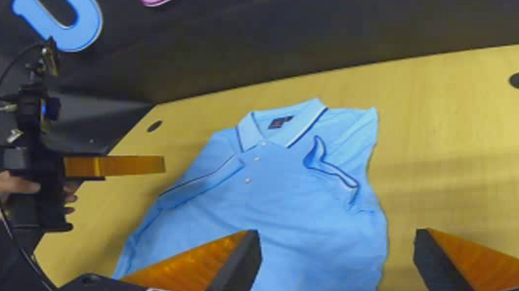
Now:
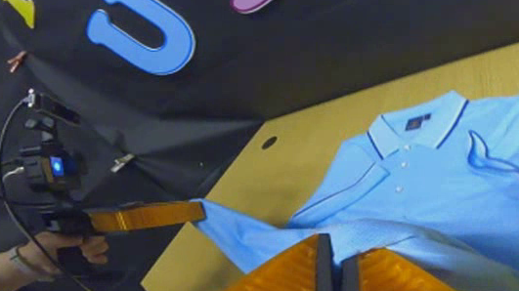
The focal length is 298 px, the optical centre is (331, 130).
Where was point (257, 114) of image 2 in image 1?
[148, 98]
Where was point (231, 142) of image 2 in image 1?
[121, 121]
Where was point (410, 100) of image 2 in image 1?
[280, 101]
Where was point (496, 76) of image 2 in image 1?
[360, 90]
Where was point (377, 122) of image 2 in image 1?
[247, 118]
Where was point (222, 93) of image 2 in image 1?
[120, 75]
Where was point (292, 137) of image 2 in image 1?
[175, 122]
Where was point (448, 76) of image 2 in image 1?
[318, 84]
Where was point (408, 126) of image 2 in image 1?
[271, 125]
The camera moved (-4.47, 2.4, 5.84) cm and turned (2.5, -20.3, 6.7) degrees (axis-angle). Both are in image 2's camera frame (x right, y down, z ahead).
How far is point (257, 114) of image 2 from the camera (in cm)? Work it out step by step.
Match in image 1: (148, 98)
Lens distortion: too large to triangulate
Depth by eye ≈ 73.7 cm
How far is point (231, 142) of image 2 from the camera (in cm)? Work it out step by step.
Match in image 1: (121, 121)
Lens distortion: too large to triangulate
Depth by eye ≈ 77.7 cm
